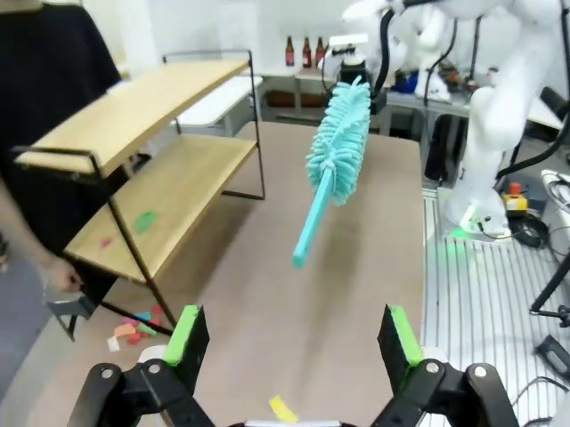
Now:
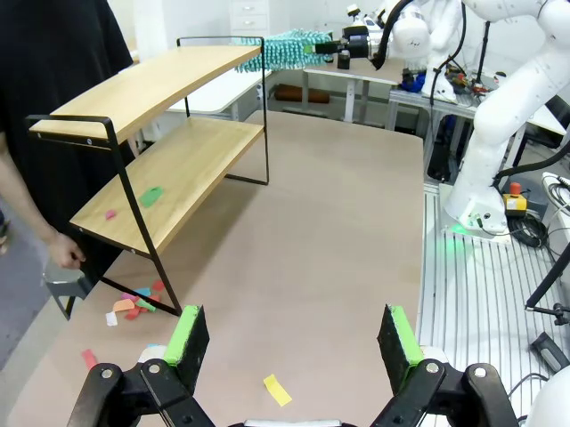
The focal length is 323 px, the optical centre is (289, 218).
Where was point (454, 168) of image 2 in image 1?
[451, 168]
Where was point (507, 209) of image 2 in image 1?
[507, 210]
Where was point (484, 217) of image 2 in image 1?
[484, 220]
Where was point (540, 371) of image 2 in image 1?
[546, 374]
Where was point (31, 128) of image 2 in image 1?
[16, 160]
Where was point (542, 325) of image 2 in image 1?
[547, 327]
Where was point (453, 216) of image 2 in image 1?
[454, 221]
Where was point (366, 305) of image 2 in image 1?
[369, 321]
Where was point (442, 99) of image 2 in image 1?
[436, 99]
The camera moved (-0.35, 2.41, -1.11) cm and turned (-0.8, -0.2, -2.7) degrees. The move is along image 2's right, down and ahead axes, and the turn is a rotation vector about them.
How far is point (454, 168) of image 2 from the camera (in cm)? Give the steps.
In image 1: (451, 168)
Lens distortion: too large to triangulate
Depth ≈ 222.6 cm
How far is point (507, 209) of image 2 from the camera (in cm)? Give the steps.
In image 1: (507, 210)
Lens distortion: too large to triangulate
Depth ≈ 87.6 cm
